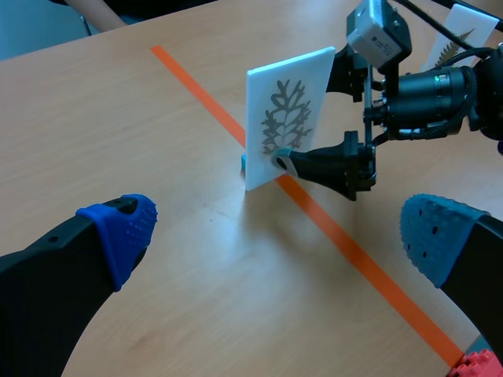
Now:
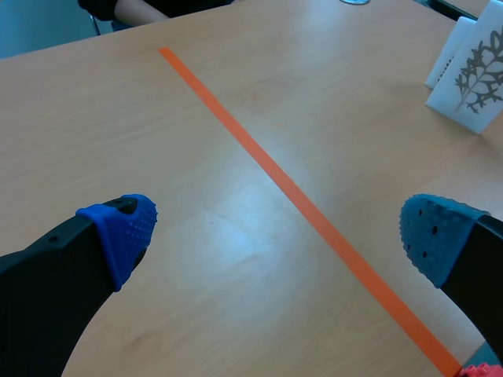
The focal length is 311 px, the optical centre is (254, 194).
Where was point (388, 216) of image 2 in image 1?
[386, 208]
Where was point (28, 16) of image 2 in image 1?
[16, 17]
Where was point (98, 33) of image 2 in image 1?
[89, 33]
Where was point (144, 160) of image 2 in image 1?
[140, 160]
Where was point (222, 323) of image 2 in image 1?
[225, 320]
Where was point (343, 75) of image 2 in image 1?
hidden
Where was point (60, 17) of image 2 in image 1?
[48, 18]
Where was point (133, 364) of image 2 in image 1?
[138, 364]
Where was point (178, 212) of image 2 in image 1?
[176, 211]
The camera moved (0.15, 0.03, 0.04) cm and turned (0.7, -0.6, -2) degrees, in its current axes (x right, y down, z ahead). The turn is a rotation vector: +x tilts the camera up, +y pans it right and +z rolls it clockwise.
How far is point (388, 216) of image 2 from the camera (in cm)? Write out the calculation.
Match in image 1: (386, 208)
Lens distortion: small
With the camera's turn undone = (386, 208) rotated by (-0.7, 0.6, 2) degrees = (389, 217)
Shift in x = 389 - 388 = 1 px, too small to triangulate
Depth by eye ≈ 35.3 cm
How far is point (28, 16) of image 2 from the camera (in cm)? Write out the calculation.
Match in image 1: (16, 17)
Lens distortion: small
With the camera's turn undone = (16, 17) rotated by (-0.7, 0.6, 2) degrees = (29, 15)
Shift in x = 29 - 28 = 1 px, too small to triangulate
Depth by eye ≈ 85.7 cm
